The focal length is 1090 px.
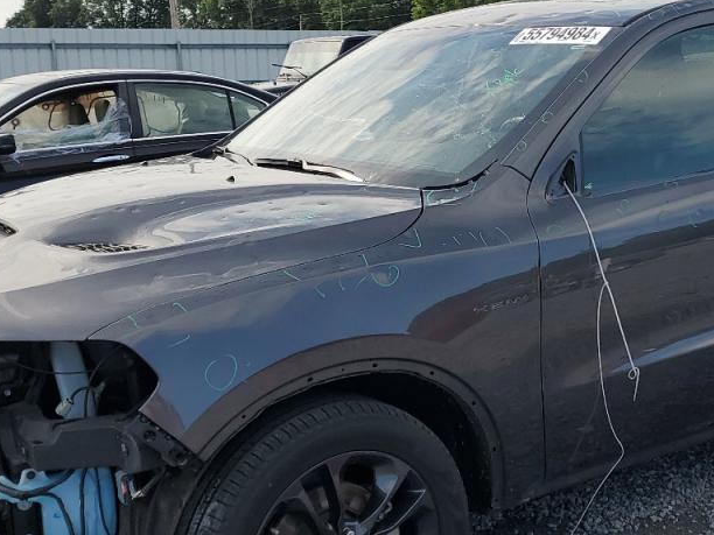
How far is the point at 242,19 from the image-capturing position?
8184cm

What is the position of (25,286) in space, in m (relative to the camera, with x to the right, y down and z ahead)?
(-0.78, 0.05, 2.68)

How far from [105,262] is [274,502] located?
2.35 ft

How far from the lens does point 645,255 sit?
326 centimetres

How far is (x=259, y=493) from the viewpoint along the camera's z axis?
263cm

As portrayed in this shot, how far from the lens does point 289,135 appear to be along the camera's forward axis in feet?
13.0

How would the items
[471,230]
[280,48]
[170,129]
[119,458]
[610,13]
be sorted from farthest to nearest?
[280,48] → [170,129] → [610,13] → [471,230] → [119,458]

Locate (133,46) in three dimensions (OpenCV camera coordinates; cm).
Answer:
(-413, -412, 2111)

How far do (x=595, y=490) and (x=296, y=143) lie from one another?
5.62 ft

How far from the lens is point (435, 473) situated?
115 inches

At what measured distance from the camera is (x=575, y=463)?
325 cm

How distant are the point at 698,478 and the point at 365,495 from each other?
6.13 ft

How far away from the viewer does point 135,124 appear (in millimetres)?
7910

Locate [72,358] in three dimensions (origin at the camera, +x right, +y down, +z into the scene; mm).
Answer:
(-681, 222, 2704)

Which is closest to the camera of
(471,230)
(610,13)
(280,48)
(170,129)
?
(471,230)

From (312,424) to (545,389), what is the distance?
0.76 meters

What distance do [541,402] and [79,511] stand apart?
1286mm

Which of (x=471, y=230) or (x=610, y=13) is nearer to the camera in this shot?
(x=471, y=230)

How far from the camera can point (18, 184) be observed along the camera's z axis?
7.67 m

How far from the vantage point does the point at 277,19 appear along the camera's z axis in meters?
79.9

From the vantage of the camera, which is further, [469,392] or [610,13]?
[610,13]

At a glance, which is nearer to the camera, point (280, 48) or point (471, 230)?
point (471, 230)

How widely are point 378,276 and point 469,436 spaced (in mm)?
619
